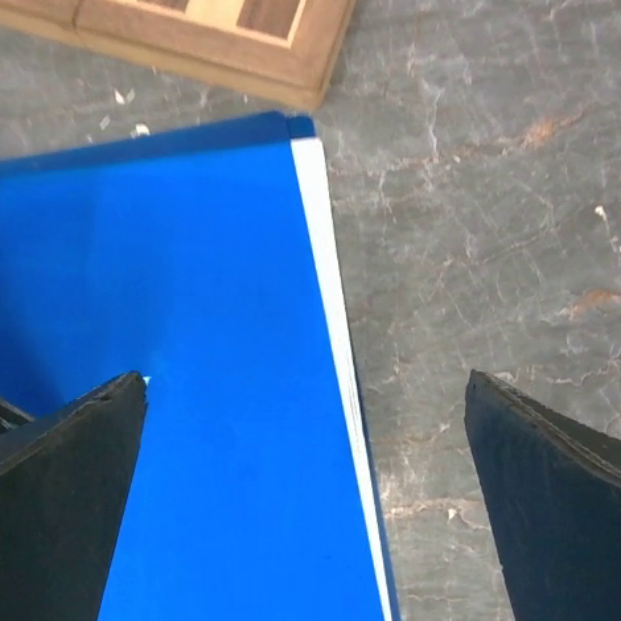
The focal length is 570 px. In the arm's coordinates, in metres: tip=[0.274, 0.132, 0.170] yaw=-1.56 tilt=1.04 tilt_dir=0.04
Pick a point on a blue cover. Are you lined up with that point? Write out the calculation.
Blue cover: at (110, 258)
Where the gripper would land if lowered straight down: (318, 396)
Gap right in the image ≈ -0.117 m
Gap up in the image ≈ 0.077 m
Image right, in the arm's axes = (cos(yaw), sin(yaw)) = (cos(-1.56), sin(-1.56)) = (0.011, -1.000)
Image up, in the arm's axes = (-sin(yaw), cos(yaw)) = (1.000, 0.011)
Move = gap right × image right + gap up × image up = -0.117 × (0.011, -1.000) + 0.077 × (1.000, 0.011) = (0.076, 0.118) m
New position = tip + move = (0.274, 0.132) + (0.076, 0.118) = (0.350, 0.250) m
Length of the move = √(0.076² + 0.118²) = 0.140 m
Lined up (within 0.02 m)? 0.140 ≥ 0.02, so no
